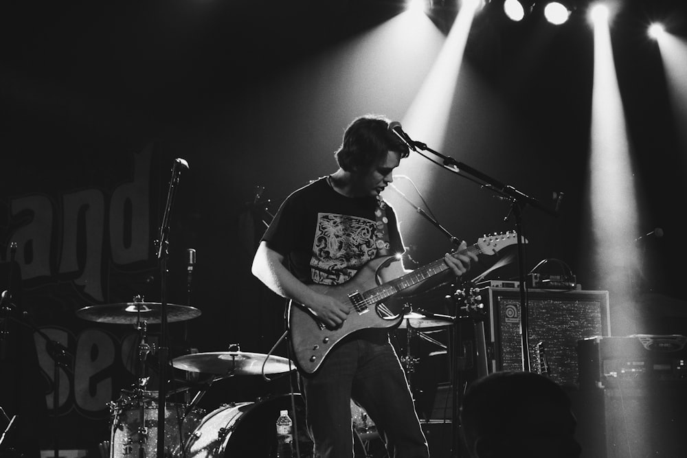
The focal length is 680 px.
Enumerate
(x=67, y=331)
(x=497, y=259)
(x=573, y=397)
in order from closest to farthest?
1. (x=497, y=259)
2. (x=573, y=397)
3. (x=67, y=331)

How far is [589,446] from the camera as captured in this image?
4.40 metres

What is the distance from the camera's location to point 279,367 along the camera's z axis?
511cm

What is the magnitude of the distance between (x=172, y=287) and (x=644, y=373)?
4.40 metres

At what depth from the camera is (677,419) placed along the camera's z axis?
14.4 ft

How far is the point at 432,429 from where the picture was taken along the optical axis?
536cm

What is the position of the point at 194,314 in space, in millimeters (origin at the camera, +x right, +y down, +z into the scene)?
(-1188, 686, 5398)

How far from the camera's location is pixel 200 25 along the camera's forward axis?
7.37 m

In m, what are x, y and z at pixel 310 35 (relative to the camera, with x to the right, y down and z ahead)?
(-0.36, -2.16, 7.55)

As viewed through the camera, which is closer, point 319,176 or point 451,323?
point 451,323

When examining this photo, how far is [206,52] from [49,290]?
299 cm

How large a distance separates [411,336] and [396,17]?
3560mm

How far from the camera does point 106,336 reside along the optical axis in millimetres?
6742

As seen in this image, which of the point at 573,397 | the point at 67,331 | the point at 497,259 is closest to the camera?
the point at 497,259

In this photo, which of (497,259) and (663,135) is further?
(663,135)

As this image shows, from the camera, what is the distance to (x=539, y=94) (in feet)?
24.1

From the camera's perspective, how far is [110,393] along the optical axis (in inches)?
261

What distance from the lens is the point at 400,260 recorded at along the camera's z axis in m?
3.37

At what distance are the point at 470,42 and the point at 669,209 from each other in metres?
2.71

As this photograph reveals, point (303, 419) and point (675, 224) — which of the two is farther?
point (675, 224)

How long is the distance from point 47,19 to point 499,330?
5557 mm

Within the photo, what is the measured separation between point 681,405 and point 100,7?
6.55 m

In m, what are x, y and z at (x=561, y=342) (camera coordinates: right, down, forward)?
(1.59, 0.83, 4.93)
